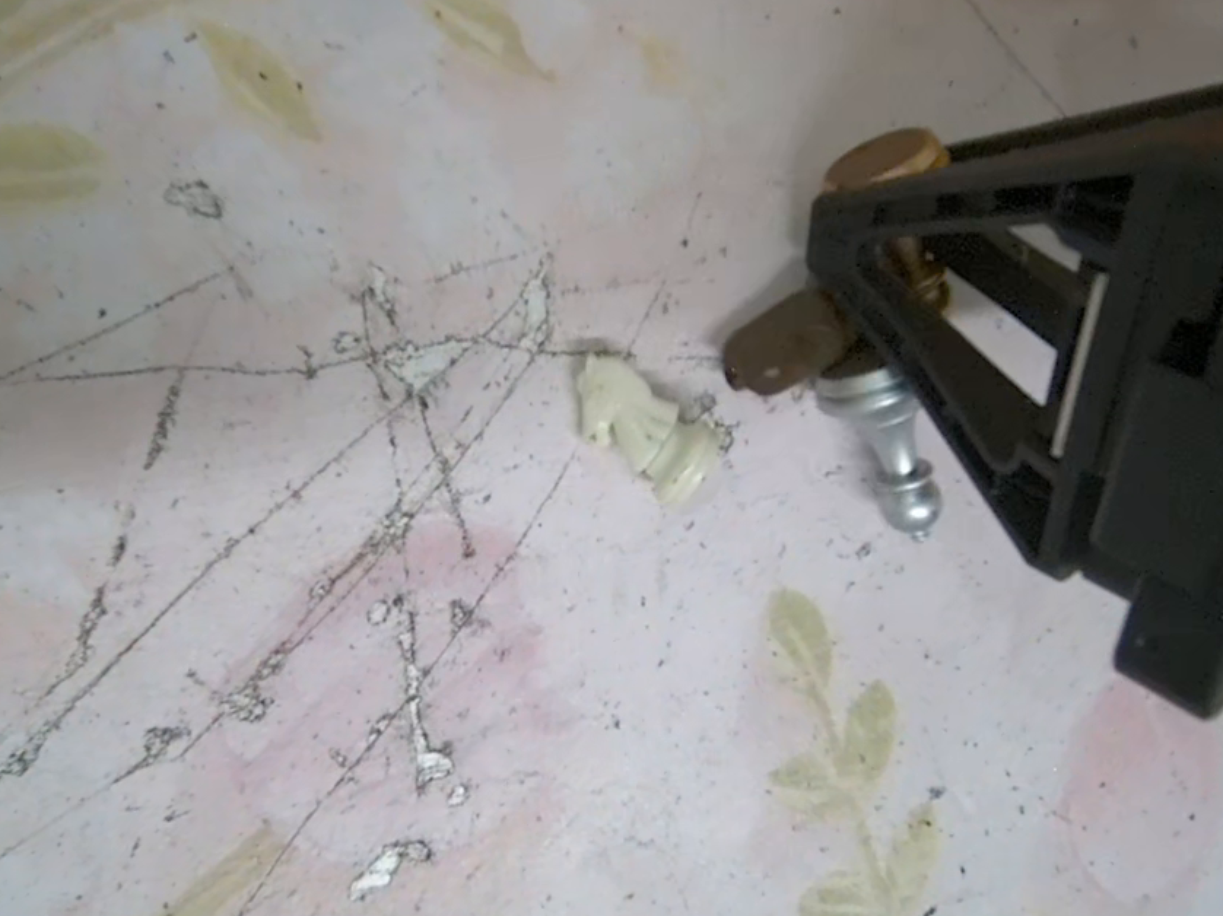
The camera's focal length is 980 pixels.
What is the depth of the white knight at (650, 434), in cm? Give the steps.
Actual span ≈ 3.6 cm
Edge pixels: (574, 375), (707, 478)
Span in the image = sqrt((707 - 574)^2 + (478 - 375)^2) = 168 px
Distance = focal length * actual span / span in the image = 980 * 3.6 / 168 = 21.0 cm
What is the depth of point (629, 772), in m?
0.217
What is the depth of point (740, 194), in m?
0.209
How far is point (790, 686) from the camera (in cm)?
22.5
